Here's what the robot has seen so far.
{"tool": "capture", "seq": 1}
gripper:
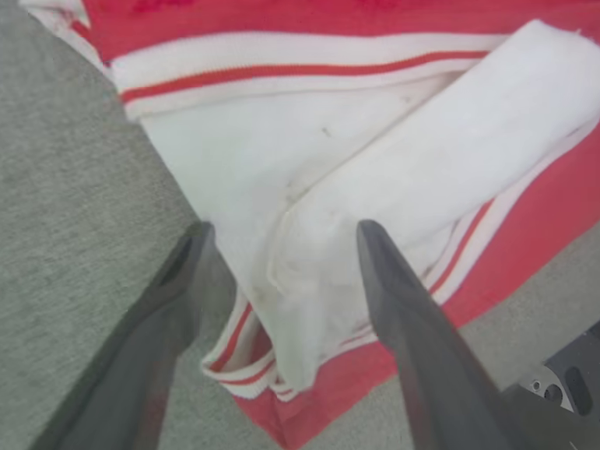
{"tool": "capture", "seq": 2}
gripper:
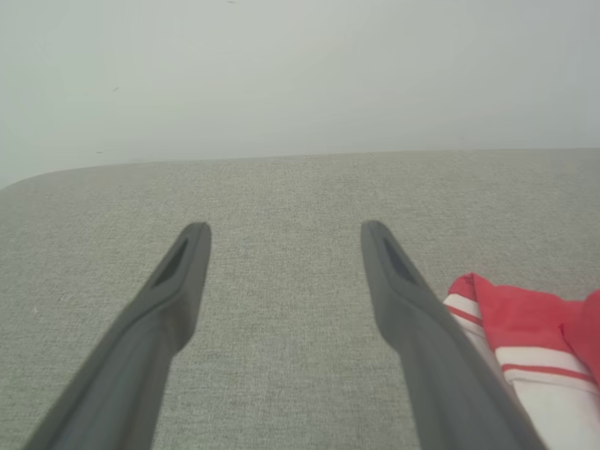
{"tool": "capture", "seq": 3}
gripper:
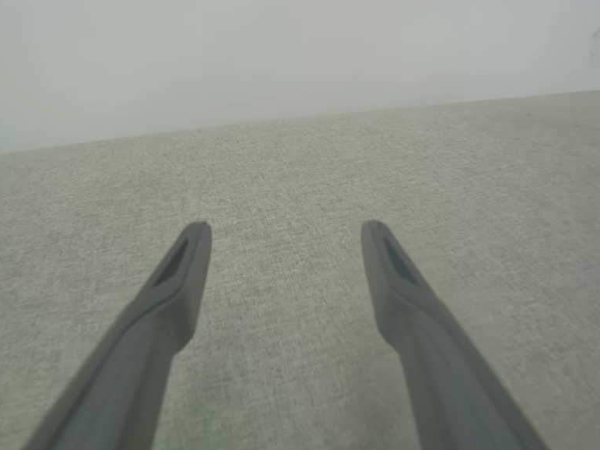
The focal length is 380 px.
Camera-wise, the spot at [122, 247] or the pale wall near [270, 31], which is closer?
spot at [122, 247]
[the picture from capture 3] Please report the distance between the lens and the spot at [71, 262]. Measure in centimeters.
18.0
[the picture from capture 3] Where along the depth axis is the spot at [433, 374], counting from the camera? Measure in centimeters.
6.6
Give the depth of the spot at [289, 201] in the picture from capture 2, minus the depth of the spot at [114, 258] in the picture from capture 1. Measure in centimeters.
23.8
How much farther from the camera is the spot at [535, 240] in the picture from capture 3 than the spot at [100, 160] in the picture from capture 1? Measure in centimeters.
6.5
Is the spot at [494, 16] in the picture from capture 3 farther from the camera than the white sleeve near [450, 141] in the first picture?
Yes.
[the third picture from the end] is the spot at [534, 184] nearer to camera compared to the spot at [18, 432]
No.
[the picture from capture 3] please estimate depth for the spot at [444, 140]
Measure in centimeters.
28.8
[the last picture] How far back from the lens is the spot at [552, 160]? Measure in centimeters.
26.0
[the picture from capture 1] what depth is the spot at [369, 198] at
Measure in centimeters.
11.6
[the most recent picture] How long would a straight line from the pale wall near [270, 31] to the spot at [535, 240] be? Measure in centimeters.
40.2
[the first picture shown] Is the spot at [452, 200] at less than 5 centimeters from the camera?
No.
